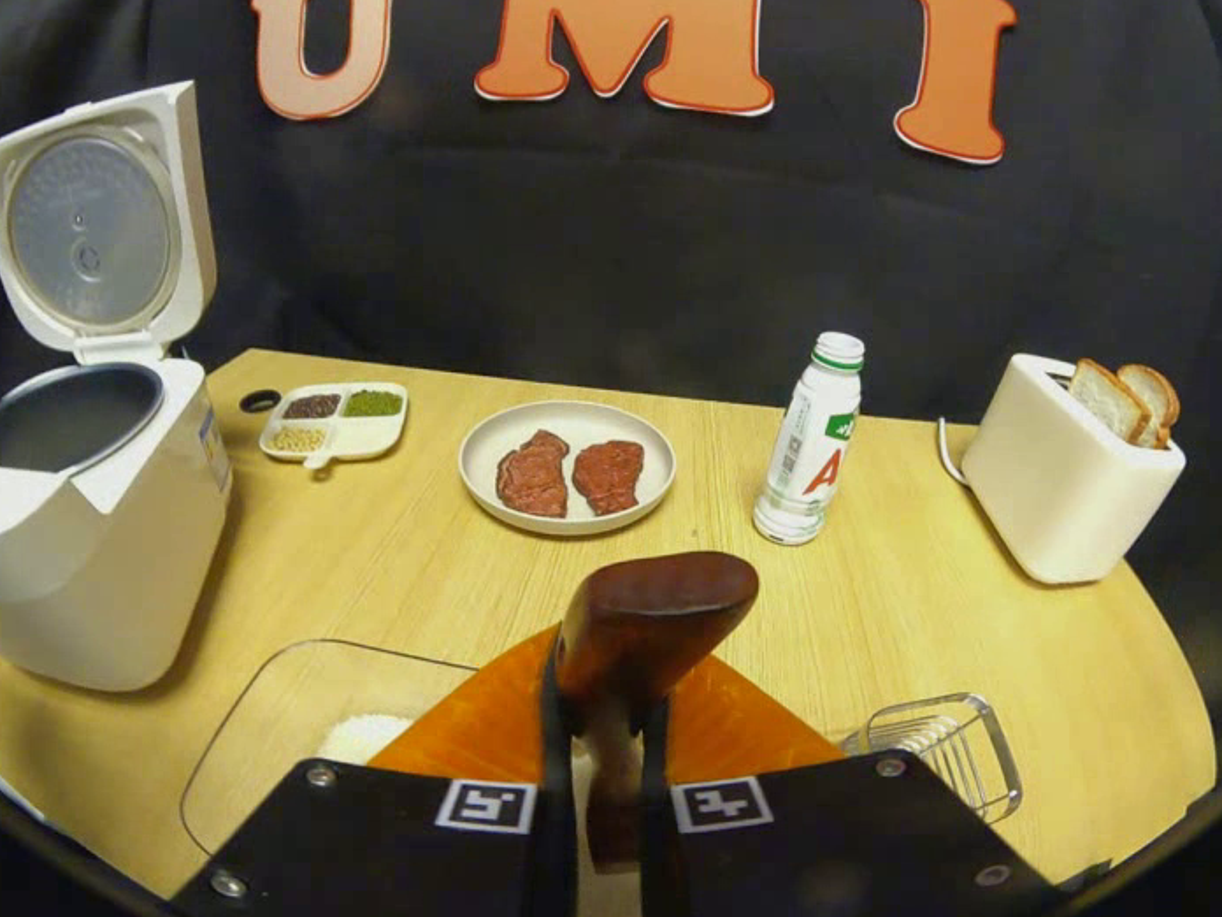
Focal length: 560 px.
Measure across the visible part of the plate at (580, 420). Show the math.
Actual size ≈ 19.9 cm
Edges: (460, 468), (675, 468)
Size in the image = 675 − 460 = 215 px
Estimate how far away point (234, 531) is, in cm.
40.2
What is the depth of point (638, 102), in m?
0.575
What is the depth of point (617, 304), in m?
0.709
